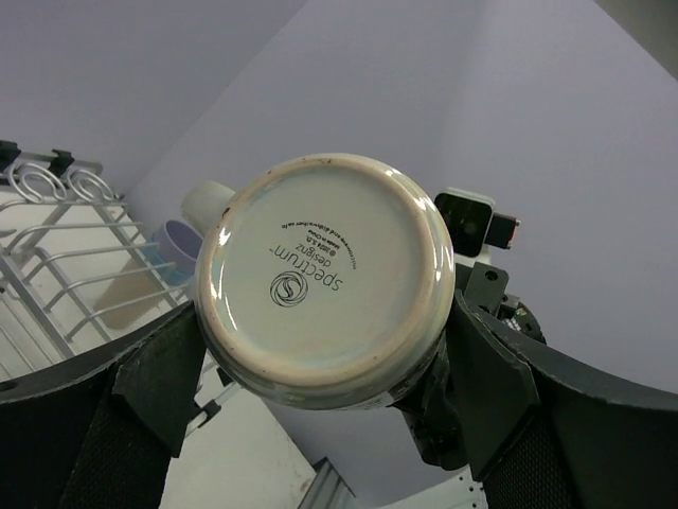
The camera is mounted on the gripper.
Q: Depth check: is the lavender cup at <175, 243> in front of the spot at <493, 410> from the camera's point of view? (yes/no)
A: No.
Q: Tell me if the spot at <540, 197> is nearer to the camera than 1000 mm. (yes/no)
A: Yes.
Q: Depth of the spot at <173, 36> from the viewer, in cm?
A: 68.9
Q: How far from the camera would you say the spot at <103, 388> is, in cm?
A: 8.4
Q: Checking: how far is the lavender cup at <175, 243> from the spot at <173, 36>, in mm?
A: 353
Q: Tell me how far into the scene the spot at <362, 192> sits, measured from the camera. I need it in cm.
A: 13.3
